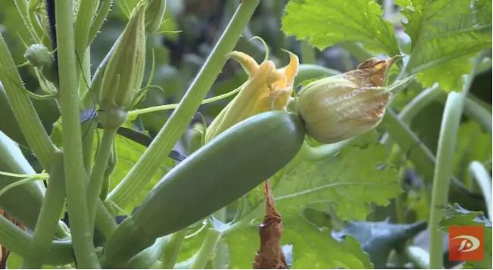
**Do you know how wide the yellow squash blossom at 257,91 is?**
~5.1 cm

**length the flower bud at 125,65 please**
~7.2 cm

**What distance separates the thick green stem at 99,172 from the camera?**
~75.9 cm

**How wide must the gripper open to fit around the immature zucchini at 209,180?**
~3.9 cm

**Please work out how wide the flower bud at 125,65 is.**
~2.4 cm

